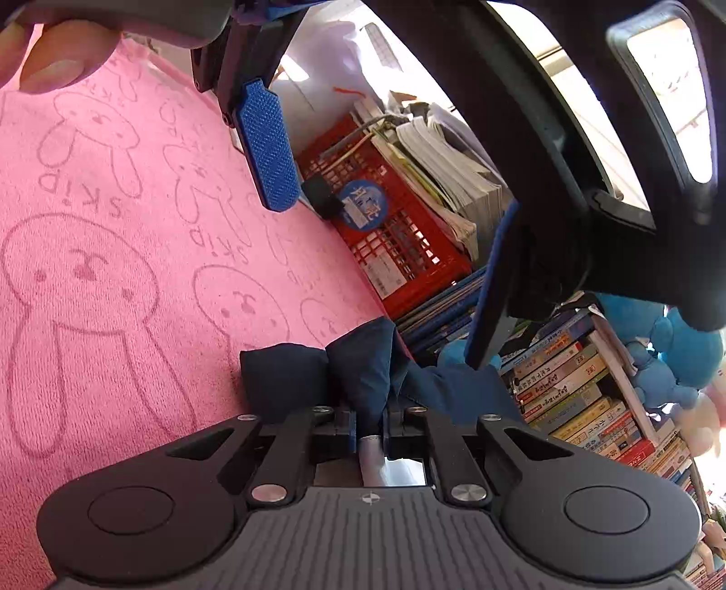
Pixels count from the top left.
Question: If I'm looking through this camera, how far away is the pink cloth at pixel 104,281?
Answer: 11.0 cm.

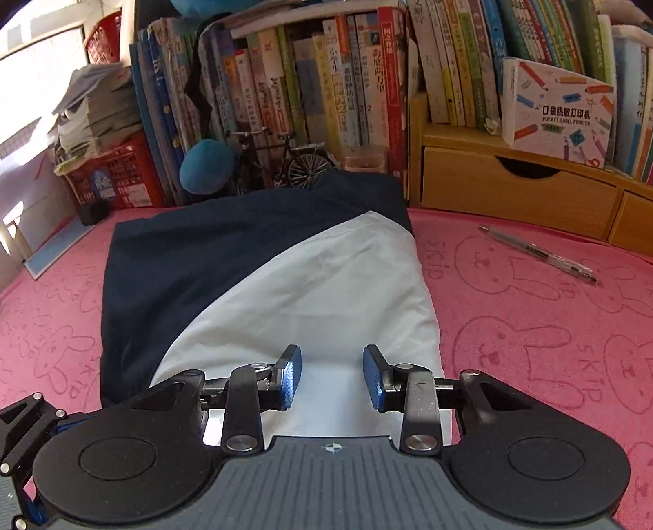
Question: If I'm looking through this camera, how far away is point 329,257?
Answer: 17.1 cm.

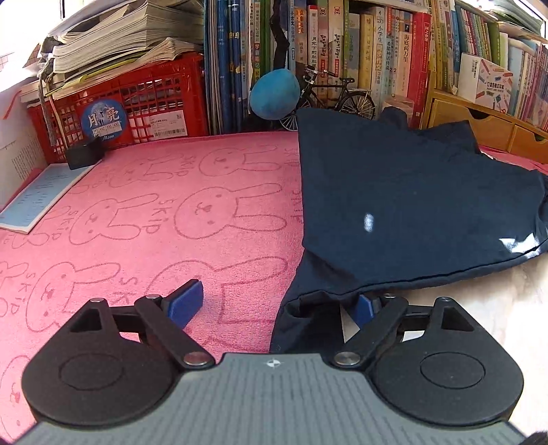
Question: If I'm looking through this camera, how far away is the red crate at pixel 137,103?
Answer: 32.2 cm.

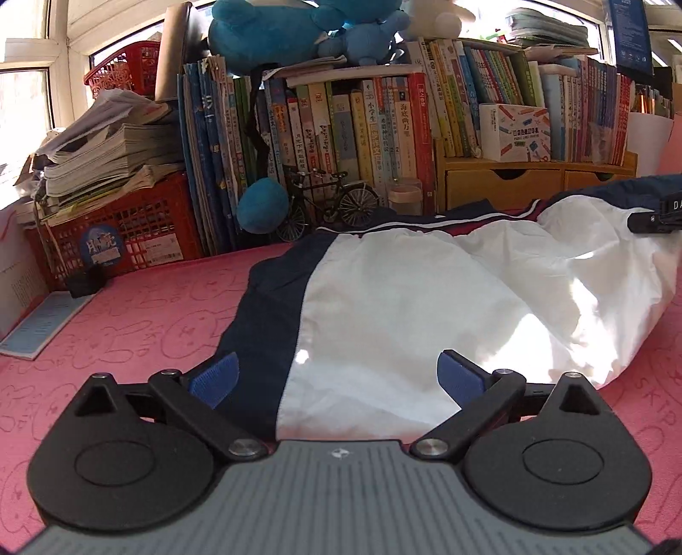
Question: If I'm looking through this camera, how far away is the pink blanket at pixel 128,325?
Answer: 30.7 cm.

